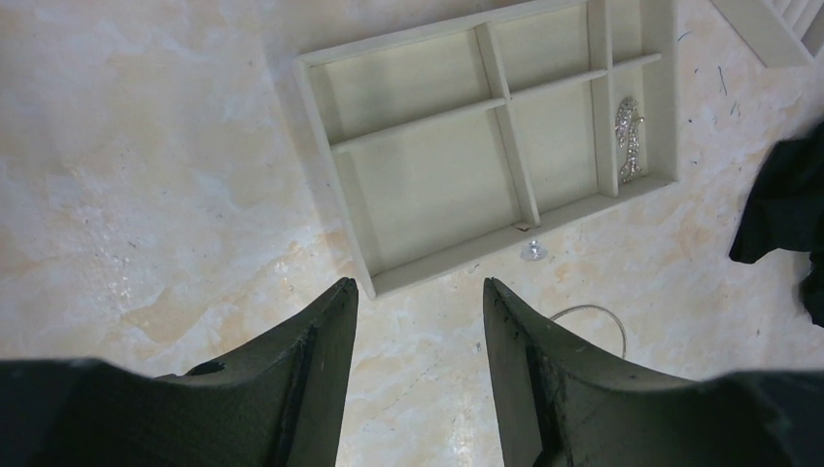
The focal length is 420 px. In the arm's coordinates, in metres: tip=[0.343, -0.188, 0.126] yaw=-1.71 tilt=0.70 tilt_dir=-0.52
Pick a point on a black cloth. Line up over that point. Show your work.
Black cloth: at (782, 219)
Where the gripper would land: (362, 226)
Offset right in the picture ≈ 0.343 m
Offset up in the picture ≈ -0.011 m
Picture right, in the arm's axes = (cos(yaw), sin(yaw)) = (cos(-1.71), sin(-1.71)) = (-0.139, -0.990)
Picture up, in the arm's axes = (-sin(yaw), cos(yaw)) = (0.990, -0.139)
Move = offset right × picture right + offset up × picture up = 0.343 × (-0.139, -0.990) + (-0.011) × (0.990, -0.139) = (-0.059, -0.338) m
New position = tip + move = (0.343, -0.188) + (-0.059, -0.338) = (0.284, -0.526) m
Distance to move = √((-0.059)² + (-0.338)²) = 0.343 m
Lined up before moving (within 0.02 m)? 0.343 ≥ 0.02, so no
